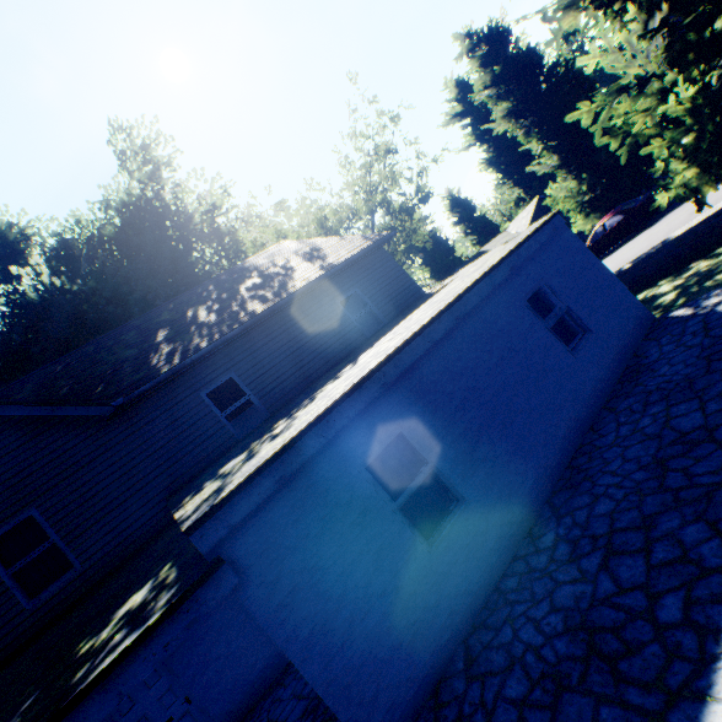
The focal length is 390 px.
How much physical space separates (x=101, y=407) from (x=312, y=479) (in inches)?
249

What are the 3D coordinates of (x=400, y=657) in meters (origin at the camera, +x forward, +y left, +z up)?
(4.74, -0.49, -3.64)

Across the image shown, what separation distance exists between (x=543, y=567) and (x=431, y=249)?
50874mm

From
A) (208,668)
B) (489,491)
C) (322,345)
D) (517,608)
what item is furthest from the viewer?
(322,345)

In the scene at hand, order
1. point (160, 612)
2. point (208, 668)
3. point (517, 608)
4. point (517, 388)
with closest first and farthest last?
point (160, 612) → point (517, 608) → point (517, 388) → point (208, 668)

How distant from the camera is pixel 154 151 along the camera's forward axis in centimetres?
2522

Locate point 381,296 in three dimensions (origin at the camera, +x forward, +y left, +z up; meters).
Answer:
(13.31, -0.68, 2.16)

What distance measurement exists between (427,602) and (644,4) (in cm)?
1131

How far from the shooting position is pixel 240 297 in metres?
13.2

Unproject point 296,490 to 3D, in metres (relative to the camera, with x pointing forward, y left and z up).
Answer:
(5.09, 0.85, -1.70)

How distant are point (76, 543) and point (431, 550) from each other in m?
7.42

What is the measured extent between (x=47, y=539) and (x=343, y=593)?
7.17 metres

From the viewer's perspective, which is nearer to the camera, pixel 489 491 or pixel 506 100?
pixel 489 491

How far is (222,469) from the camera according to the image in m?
6.83

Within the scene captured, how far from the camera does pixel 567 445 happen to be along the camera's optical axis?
23.0 ft

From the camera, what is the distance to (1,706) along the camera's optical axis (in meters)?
4.64

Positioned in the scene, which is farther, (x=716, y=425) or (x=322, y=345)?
(x=322, y=345)

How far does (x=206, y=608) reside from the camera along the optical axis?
13.8 feet

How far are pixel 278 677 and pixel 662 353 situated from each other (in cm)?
1027

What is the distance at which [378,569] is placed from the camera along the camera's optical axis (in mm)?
5060

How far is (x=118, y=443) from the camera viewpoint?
8932mm

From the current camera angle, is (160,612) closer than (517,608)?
Yes

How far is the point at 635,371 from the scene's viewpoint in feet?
25.9
